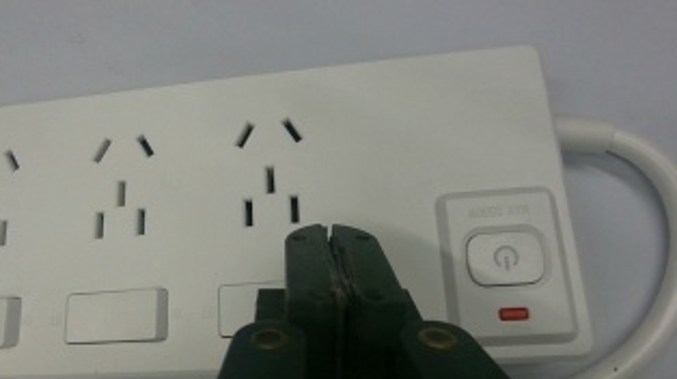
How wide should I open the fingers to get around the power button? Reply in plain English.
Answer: Measured across, the power button comes to 1.8 cm.
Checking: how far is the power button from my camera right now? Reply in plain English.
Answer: From the viewpoint of this photo, the power button is 11.4 cm away.
